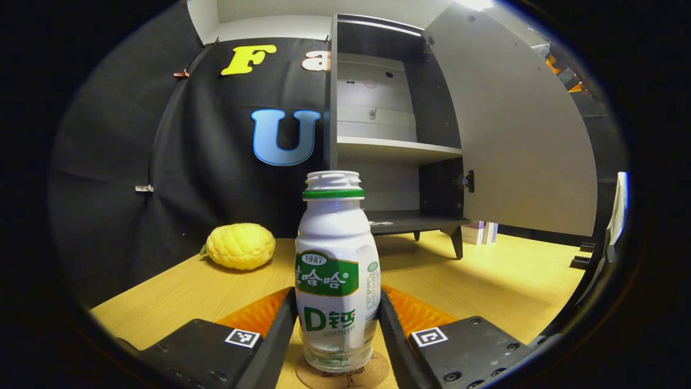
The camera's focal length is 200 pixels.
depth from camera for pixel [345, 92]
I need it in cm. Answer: 64.8 centimetres
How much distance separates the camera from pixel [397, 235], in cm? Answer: 75.2 centimetres
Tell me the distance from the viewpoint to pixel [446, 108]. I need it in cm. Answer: 47.7 centimetres
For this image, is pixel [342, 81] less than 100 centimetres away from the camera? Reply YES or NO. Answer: YES
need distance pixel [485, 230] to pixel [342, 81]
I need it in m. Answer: 0.828 metres
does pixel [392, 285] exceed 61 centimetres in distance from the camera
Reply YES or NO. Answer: NO
